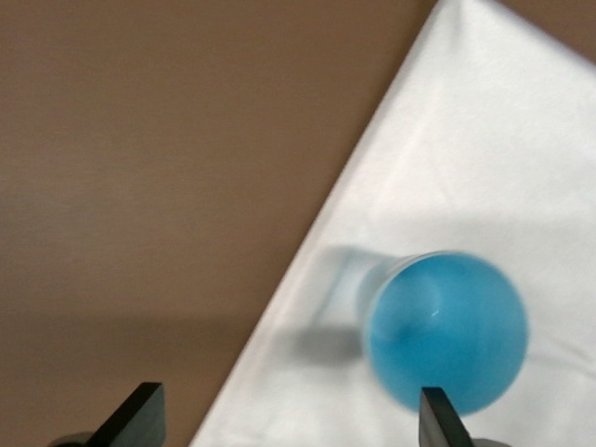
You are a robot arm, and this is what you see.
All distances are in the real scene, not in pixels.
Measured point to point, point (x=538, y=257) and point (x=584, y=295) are four centimetres apart.
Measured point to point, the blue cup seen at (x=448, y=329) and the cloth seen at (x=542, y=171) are twelve centimetres apart.
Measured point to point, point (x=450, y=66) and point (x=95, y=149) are twenty-three centimetres apart.
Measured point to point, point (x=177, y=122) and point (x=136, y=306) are eleven centimetres apart.
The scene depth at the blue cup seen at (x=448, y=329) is twenty-six centimetres.
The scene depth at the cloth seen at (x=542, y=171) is twenty-eight centimetres.
